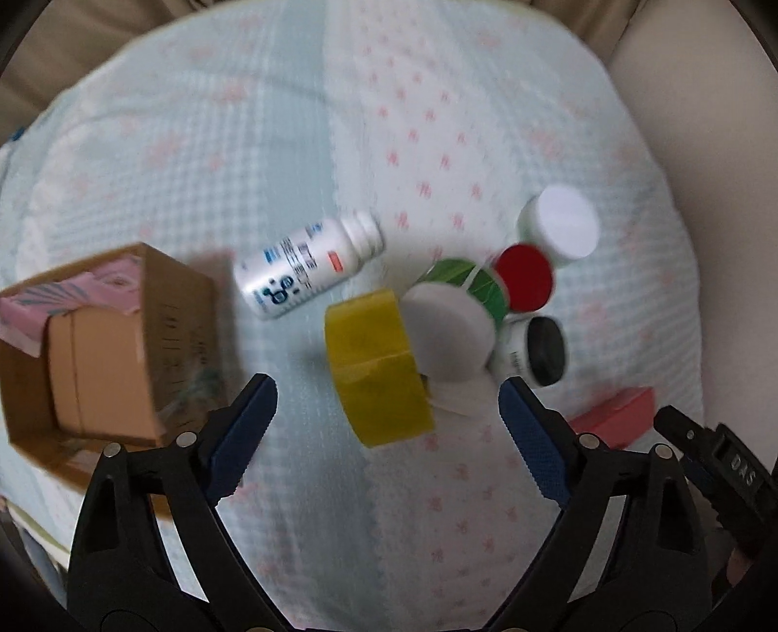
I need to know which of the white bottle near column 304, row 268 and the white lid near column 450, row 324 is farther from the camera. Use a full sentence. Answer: Out of the white bottle near column 304, row 268 and the white lid near column 450, row 324, the one further from the camera is the white bottle.
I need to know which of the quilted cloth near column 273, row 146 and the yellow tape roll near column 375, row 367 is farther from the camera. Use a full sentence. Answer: Out of the quilted cloth near column 273, row 146 and the yellow tape roll near column 375, row 367, the one further from the camera is the quilted cloth.
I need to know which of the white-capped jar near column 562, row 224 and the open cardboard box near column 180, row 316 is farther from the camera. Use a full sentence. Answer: Out of the white-capped jar near column 562, row 224 and the open cardboard box near column 180, row 316, the one further from the camera is the white-capped jar.
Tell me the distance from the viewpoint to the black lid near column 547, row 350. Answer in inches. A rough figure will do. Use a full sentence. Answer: Seen from the camera, the black lid near column 547, row 350 lies at a depth of 7 in.
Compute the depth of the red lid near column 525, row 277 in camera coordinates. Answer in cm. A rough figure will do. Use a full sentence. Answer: The distance between the lens and the red lid near column 525, row 277 is 20 cm.
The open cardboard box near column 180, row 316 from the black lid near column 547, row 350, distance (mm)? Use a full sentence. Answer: The direct distance between the open cardboard box near column 180, row 316 and the black lid near column 547, row 350 works out to 250 mm.
